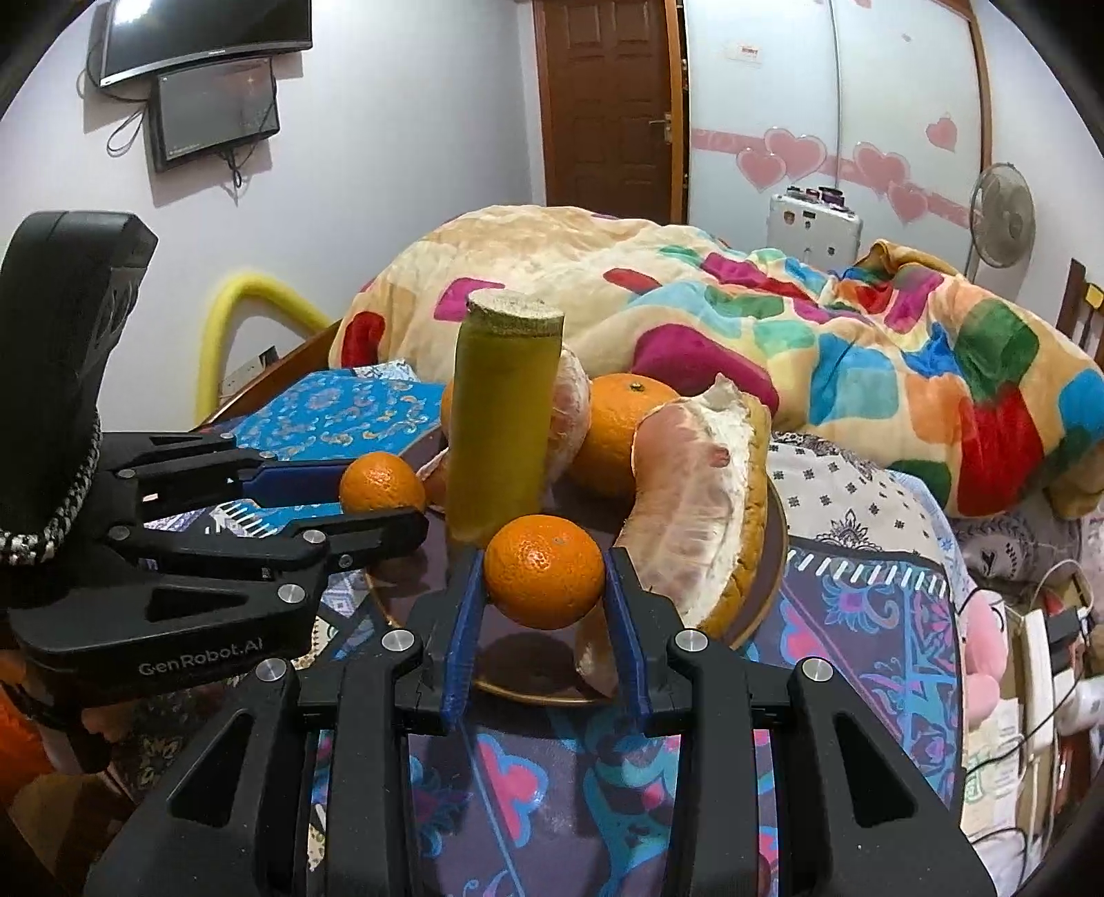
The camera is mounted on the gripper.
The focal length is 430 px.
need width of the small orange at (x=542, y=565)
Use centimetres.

Just about 3.1 centimetres.

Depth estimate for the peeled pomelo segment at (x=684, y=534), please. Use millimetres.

Maybe 119 millimetres.

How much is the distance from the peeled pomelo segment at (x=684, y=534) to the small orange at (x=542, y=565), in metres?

0.046 metres

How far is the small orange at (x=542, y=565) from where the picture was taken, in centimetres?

That's 10.0 centimetres.

